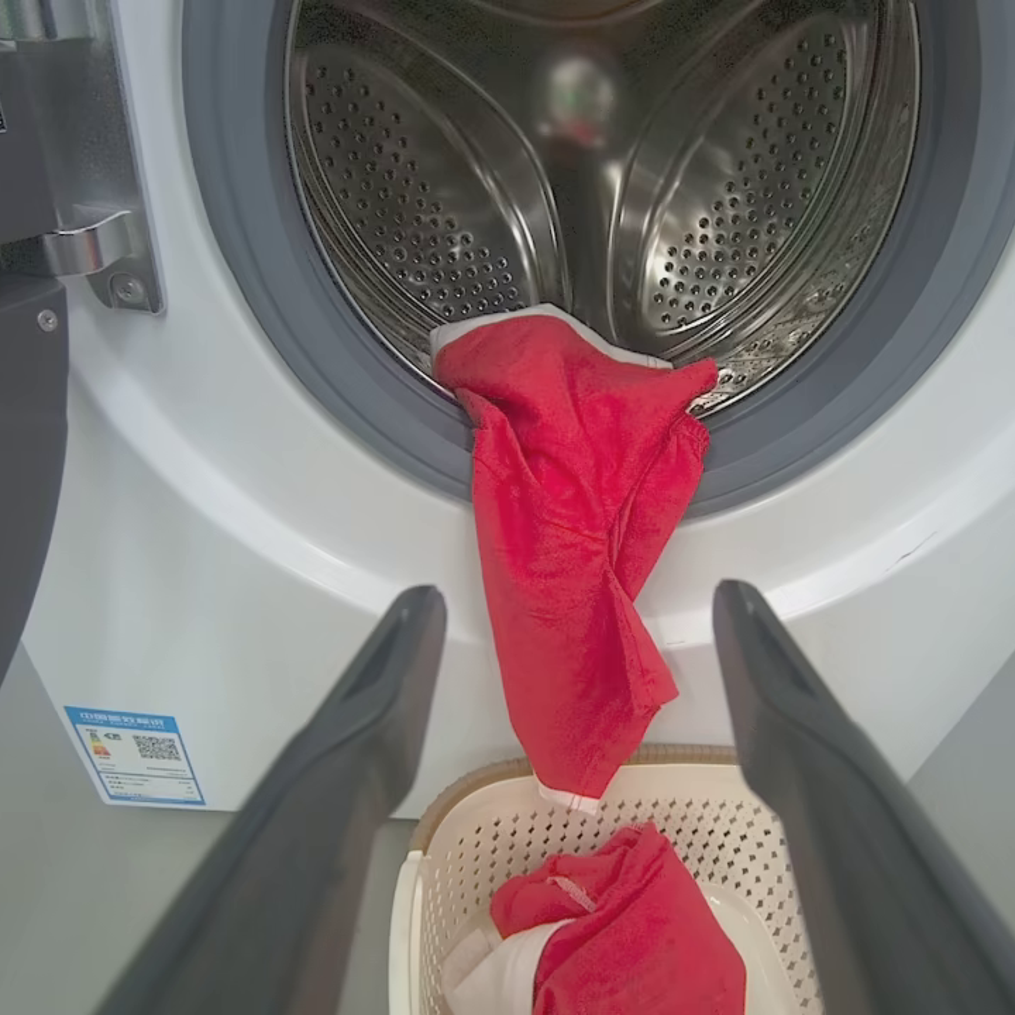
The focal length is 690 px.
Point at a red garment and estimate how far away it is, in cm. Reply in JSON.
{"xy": [592, 441], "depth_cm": 33.8}
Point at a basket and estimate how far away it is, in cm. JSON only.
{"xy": [492, 833], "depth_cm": 42.9}
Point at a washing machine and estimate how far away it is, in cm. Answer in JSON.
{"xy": [90, 230], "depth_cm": 24.0}
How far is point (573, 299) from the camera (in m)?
0.654
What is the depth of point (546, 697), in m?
0.361
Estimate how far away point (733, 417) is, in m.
0.363
